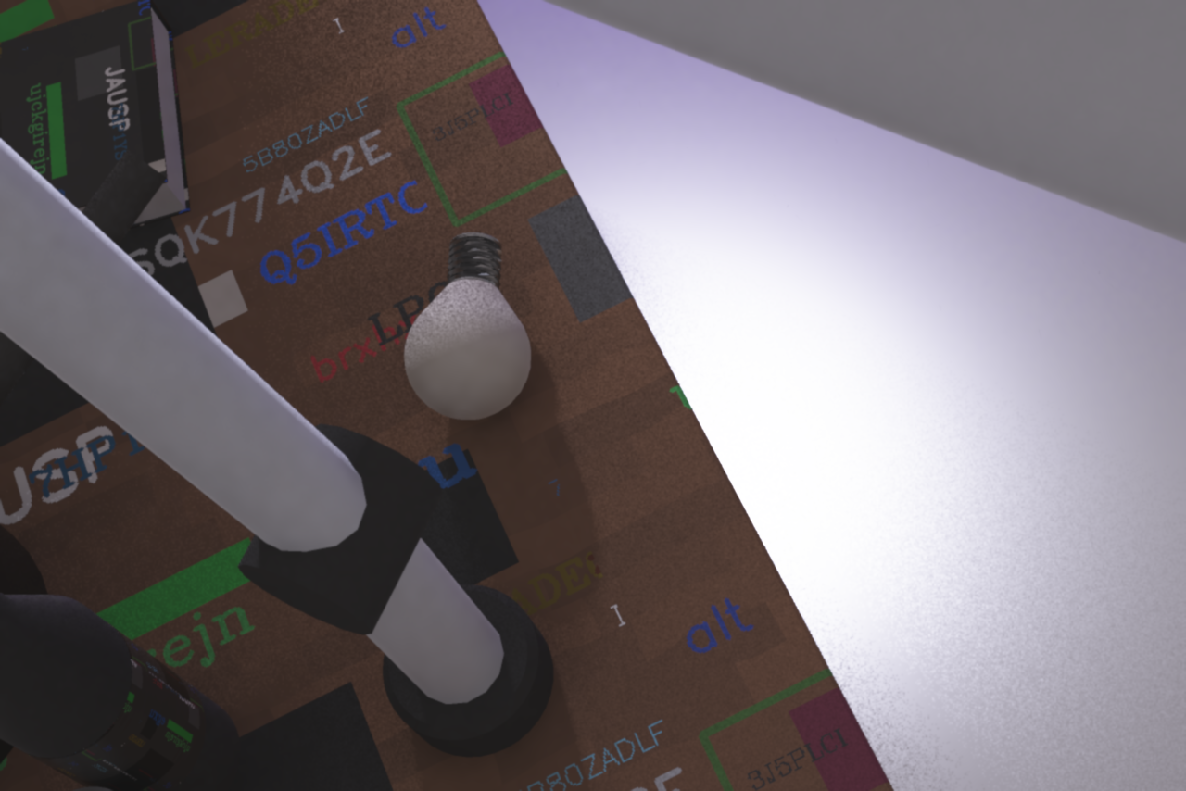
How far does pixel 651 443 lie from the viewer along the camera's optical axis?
90.2 cm

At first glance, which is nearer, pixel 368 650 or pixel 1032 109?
pixel 1032 109

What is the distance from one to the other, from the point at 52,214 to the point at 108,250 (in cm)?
2.7

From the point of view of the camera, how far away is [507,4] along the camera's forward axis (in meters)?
2.22

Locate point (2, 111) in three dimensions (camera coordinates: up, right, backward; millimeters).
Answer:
(151, -314, -1038)

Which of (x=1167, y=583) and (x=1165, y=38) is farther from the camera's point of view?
(x=1167, y=583)

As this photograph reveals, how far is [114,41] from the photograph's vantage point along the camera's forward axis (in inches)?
41.02

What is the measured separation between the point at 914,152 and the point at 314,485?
1449 millimetres

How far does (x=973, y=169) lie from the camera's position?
1.99 m

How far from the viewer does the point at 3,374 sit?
878mm

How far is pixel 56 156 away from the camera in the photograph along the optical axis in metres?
1.02

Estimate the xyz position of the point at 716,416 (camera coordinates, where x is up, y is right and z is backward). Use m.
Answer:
(-0.021, 0.123, -1.935)

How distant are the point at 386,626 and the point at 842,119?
1405mm

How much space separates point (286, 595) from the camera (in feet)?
2.32

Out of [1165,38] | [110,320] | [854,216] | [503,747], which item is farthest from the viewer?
[854,216]

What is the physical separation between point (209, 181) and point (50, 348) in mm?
470

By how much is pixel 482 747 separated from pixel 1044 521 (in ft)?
3.54

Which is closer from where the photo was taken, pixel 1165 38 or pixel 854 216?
pixel 1165 38

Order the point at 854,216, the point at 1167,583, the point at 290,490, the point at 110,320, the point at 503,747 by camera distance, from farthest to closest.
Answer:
the point at 854,216 > the point at 1167,583 > the point at 503,747 > the point at 290,490 > the point at 110,320

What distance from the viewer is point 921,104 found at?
258 millimetres

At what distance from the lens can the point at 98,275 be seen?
0.56 metres

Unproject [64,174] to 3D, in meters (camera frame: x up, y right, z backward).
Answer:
(0.114, -0.273, -1.010)

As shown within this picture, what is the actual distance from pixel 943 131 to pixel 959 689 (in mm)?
1558
